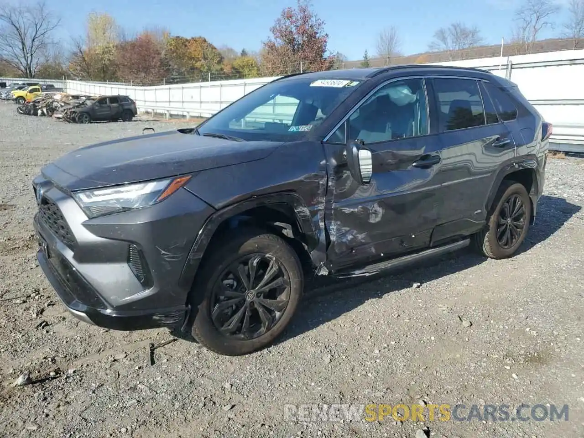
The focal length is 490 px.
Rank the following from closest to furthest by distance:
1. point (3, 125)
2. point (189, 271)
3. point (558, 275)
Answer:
point (189, 271) < point (558, 275) < point (3, 125)

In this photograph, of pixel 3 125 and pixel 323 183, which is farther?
pixel 3 125

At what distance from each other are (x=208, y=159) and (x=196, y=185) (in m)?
0.22

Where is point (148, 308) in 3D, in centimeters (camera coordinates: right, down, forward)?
(-84, 52, 284)

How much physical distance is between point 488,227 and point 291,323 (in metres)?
2.43

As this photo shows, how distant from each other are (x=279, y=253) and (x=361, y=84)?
1520 mm

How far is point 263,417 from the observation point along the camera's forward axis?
273 centimetres

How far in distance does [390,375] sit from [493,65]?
1235 cm

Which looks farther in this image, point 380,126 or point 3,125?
point 3,125

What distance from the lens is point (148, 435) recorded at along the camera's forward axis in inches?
102

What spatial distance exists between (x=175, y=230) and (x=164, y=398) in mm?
1009

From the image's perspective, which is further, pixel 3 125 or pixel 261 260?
pixel 3 125

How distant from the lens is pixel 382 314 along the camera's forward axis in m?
3.94

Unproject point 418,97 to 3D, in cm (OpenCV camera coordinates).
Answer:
(108, -103, 413)

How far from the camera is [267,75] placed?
1342 inches

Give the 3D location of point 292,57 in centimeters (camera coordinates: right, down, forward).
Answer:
(2, -1183, 3562)

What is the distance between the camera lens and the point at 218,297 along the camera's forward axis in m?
3.13

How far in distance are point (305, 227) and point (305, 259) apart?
1.08ft

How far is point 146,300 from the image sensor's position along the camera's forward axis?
9.23ft

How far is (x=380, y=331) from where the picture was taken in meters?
3.69

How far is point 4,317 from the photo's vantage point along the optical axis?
375cm

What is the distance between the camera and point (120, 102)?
2859 centimetres

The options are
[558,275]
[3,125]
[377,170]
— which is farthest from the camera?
[3,125]
